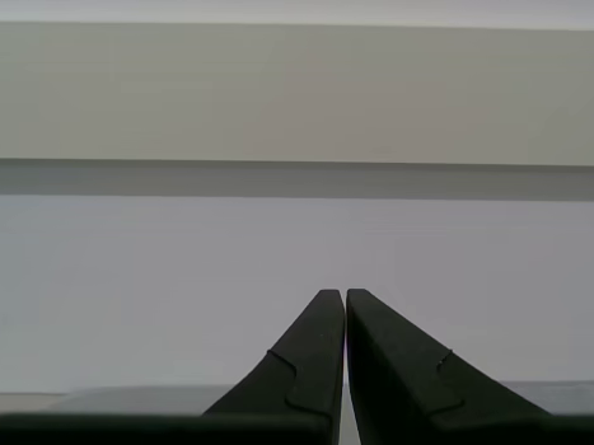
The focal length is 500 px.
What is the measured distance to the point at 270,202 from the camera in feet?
1.740

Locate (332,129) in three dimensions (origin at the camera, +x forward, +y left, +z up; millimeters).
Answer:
(458, -32, 85)

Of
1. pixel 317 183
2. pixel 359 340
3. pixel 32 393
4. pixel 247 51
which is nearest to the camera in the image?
pixel 359 340

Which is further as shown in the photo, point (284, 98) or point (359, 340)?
point (284, 98)

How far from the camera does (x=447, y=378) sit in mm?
65

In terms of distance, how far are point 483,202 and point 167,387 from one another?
16.61 inches

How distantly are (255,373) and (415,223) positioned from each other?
493mm

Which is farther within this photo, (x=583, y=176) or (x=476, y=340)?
(x=476, y=340)

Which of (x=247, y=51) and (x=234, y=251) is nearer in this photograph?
(x=247, y=51)

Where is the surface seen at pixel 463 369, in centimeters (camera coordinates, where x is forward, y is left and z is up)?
(6.8, -2.3, -2.0)

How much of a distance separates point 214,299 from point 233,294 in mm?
23

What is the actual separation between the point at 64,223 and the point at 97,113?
0.148 meters

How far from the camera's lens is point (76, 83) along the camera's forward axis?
43.7cm

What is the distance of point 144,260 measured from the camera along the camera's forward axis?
547 mm

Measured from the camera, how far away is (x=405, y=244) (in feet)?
1.803

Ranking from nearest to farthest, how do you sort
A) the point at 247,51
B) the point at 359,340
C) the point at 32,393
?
1. the point at 359,340
2. the point at 247,51
3. the point at 32,393

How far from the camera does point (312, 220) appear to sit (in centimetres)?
53.8

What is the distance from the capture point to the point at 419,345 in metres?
0.076

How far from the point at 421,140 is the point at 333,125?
0.273 feet

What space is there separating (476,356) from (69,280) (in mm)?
480

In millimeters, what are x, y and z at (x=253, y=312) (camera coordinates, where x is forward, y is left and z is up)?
(571, 50, -103)

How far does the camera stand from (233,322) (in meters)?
0.575

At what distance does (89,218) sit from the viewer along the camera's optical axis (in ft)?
1.740
